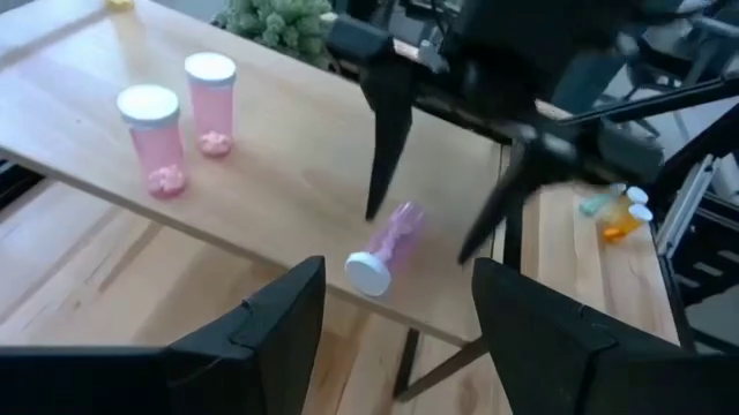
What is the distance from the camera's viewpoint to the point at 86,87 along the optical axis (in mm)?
252

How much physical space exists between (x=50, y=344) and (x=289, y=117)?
0.818ft

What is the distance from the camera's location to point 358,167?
26.5 cm

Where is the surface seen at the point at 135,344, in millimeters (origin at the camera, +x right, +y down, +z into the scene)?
(-187, 106, 294)

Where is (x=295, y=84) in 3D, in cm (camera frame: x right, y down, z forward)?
(-6.4, -10.5, 31.2)

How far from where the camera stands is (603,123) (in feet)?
0.654

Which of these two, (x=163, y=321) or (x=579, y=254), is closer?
(x=163, y=321)

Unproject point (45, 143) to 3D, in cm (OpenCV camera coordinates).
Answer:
(-19.3, -4.0, 21.9)

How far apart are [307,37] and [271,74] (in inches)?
6.36

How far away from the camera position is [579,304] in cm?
7.5

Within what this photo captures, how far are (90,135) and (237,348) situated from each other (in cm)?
24.1

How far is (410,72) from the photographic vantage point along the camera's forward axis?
19.4cm

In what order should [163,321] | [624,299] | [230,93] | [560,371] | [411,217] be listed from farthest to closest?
[624,299] → [163,321] → [411,217] → [230,93] → [560,371]

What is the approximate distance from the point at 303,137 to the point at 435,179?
10.2 cm

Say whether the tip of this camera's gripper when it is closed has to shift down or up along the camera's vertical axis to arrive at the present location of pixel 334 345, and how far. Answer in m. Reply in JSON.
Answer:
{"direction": "down", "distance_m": 0.103}

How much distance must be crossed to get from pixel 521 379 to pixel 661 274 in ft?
1.863

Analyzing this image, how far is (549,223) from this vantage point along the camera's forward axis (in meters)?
0.514

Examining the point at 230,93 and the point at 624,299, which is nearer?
the point at 230,93

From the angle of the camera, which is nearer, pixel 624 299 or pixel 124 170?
pixel 124 170

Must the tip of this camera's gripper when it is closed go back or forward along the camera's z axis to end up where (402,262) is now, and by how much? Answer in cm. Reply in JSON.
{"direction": "forward", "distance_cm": 11.5}

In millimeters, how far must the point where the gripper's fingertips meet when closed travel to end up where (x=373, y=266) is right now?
101

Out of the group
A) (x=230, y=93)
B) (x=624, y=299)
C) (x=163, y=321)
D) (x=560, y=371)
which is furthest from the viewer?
(x=624, y=299)

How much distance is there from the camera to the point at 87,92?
0.249 m

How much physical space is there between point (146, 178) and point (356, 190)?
0.124m

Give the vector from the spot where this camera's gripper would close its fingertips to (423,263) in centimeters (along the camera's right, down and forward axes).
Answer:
(2.1, 1.3, 11.9)

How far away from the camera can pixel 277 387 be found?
66 millimetres

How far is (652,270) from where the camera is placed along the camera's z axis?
1.676 ft
